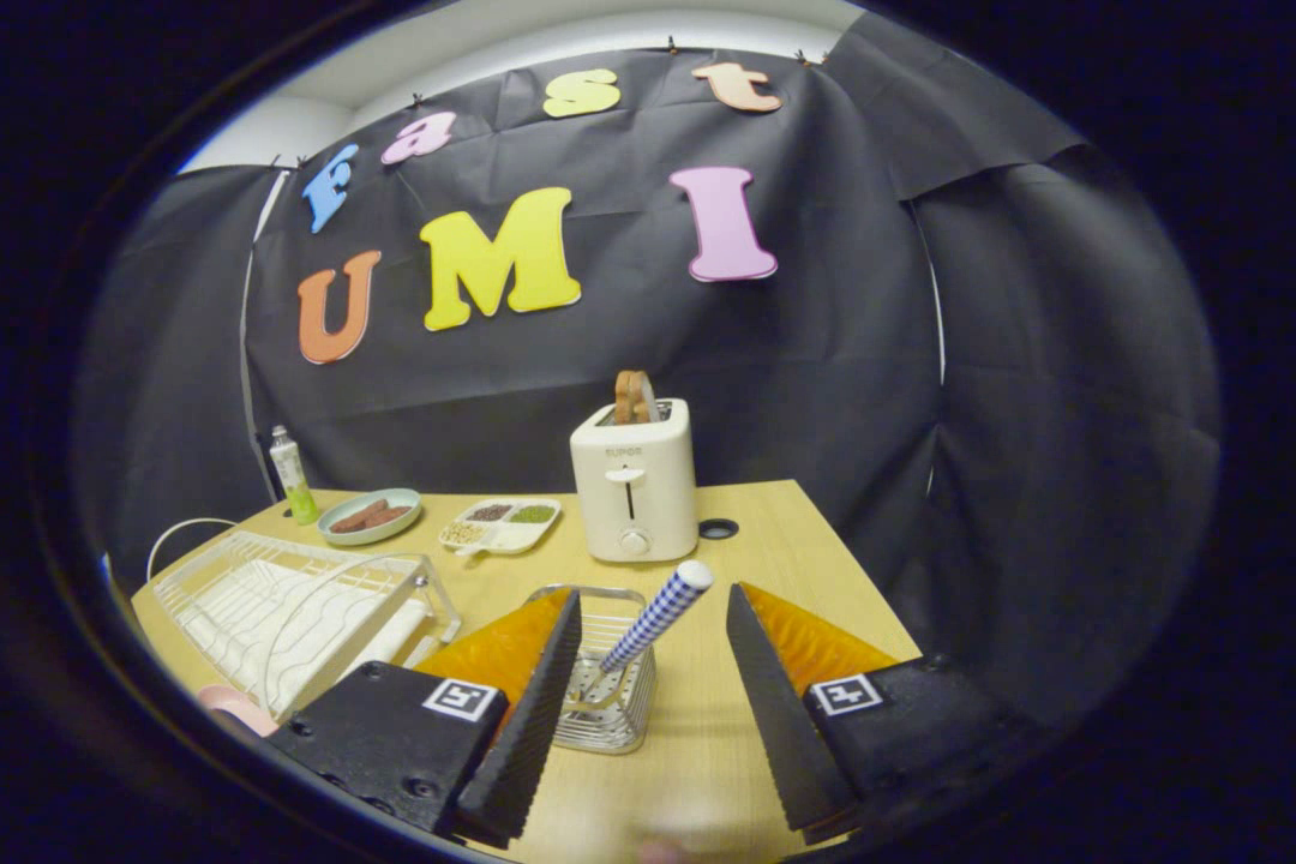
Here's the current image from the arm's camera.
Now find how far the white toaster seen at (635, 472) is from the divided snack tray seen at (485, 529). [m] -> 0.272 m.
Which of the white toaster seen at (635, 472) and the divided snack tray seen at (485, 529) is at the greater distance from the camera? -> The divided snack tray.
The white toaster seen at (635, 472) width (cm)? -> 11.9 cm.
